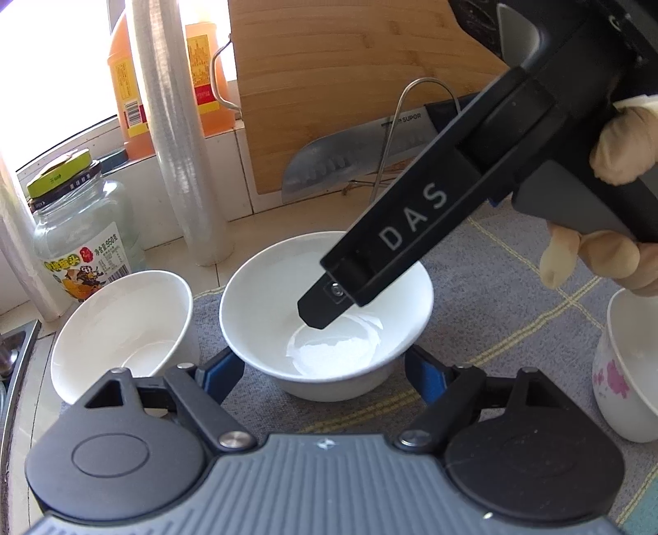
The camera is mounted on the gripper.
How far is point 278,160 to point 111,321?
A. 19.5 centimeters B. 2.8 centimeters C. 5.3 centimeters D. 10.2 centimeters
A.
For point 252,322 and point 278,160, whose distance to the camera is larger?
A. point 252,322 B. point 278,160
B.
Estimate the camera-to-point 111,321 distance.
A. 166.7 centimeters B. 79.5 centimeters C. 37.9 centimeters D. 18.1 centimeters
D.
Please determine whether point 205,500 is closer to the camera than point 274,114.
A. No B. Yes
B.
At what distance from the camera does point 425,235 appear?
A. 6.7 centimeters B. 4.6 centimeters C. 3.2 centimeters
A.
